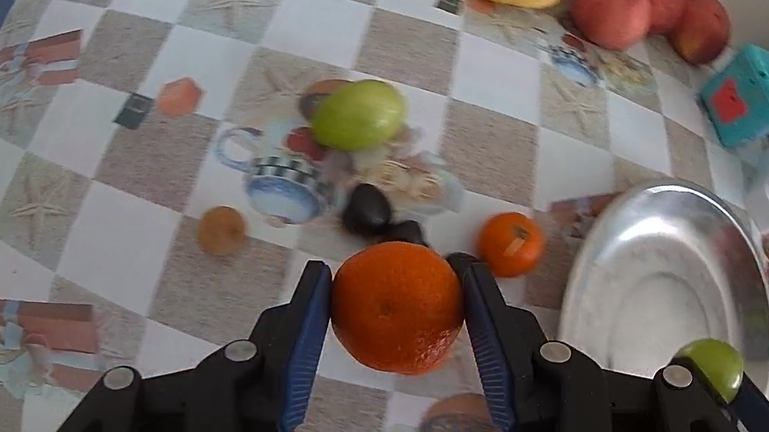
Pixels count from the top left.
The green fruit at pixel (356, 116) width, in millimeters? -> 37
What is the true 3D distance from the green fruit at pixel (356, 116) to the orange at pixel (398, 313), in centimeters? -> 13.7
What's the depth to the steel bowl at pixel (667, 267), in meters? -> 0.257
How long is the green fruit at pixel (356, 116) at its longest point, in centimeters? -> 5.3
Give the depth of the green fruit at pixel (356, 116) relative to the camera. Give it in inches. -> 8.8
